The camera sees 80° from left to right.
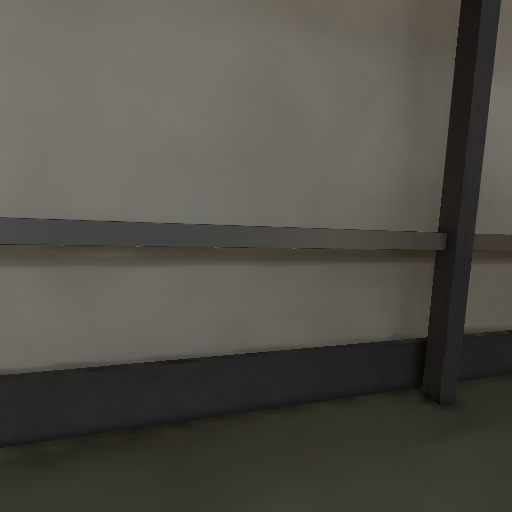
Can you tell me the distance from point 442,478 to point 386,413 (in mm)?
167

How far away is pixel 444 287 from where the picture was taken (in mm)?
677

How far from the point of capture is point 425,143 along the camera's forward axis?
0.772 m

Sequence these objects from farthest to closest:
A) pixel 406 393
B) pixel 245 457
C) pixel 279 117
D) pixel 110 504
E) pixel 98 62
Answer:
1. pixel 406 393
2. pixel 279 117
3. pixel 98 62
4. pixel 245 457
5. pixel 110 504

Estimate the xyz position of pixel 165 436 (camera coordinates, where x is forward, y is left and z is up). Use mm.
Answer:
(559, 166, -331)

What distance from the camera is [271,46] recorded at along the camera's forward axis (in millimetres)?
637

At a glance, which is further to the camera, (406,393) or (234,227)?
(406,393)

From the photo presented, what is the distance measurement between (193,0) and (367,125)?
1.463ft

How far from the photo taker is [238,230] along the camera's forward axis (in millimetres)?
539

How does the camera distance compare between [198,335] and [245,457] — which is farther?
[198,335]

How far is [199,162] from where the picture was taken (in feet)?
2.043

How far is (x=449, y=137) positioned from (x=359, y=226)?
265mm

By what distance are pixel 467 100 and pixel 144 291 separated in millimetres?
771

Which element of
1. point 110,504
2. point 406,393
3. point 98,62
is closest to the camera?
point 110,504

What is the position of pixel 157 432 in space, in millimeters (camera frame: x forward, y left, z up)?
(568, 184, -329)

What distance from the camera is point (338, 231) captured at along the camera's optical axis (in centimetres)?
59.5

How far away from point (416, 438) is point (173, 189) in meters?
0.674

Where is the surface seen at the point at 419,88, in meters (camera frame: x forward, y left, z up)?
(0.749, -0.402, 0.412)

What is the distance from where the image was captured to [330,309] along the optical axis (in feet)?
2.457

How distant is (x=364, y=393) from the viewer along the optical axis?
0.720m

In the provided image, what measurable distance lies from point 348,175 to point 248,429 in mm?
590

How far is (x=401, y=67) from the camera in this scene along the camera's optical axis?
728 millimetres
